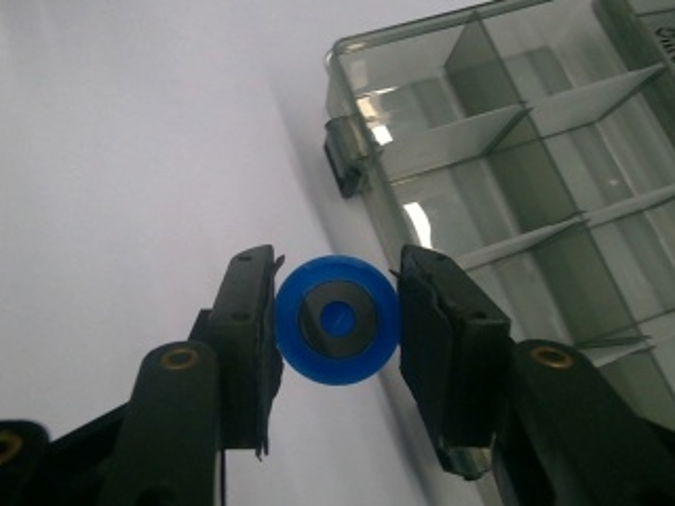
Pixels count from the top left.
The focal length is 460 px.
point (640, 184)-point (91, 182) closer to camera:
point (91, 182)
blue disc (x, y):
(336, 334)
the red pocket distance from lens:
red pocket not visible
